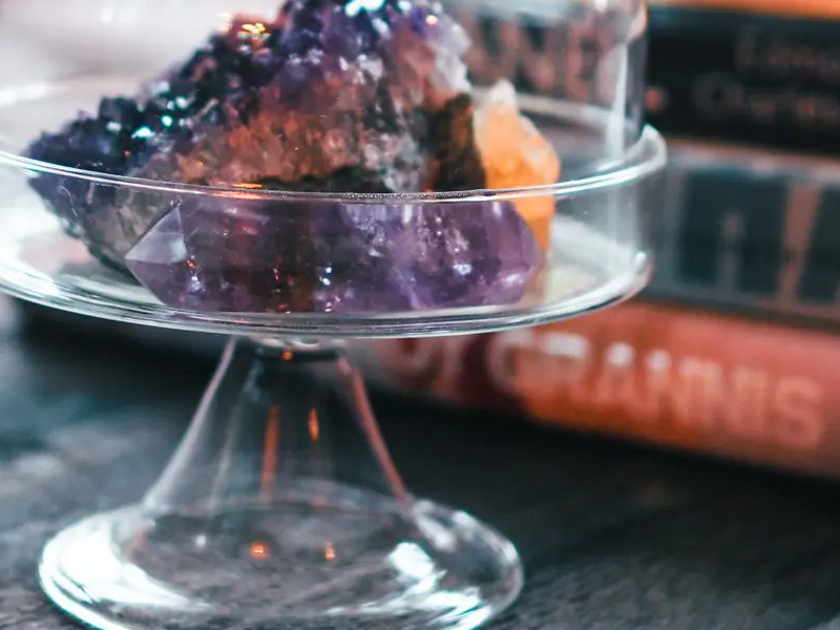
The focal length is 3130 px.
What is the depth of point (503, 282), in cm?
60.1
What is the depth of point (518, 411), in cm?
75.2
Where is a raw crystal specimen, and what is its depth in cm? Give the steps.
Location: (313, 146)
Opposite edges: (34, 181), (555, 165)
Size in the image = √((555 - 34)² + (181 - 165)²) = 521 px
Actual size ≈ 9.9 cm
Distance from the camera = focal length × actual size / size in the image = 3130 × 9.9 / 521 = 59.5 cm
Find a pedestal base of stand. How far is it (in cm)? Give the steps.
Location: (281, 533)
Opposite edges: (62, 530), (511, 549)
Size in the image = √((511 - 62)² + (549 - 530)²) = 449 px
Actual size ≈ 9.3 cm
Distance from the camera = focal length × actual size / size in the image = 3130 × 9.3 / 449 = 64.8 cm
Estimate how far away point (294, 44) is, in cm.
59.8
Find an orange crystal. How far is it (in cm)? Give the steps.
Location: (516, 158)
Opposite edges: (489, 89), (548, 256)
Size in the image = √((548 - 489)² + (256 - 89)²) = 177 px
Actual size ≈ 3.5 cm
Distance from the camera = focal length × actual size / size in the image = 3130 × 3.5 / 177 = 61.9 cm
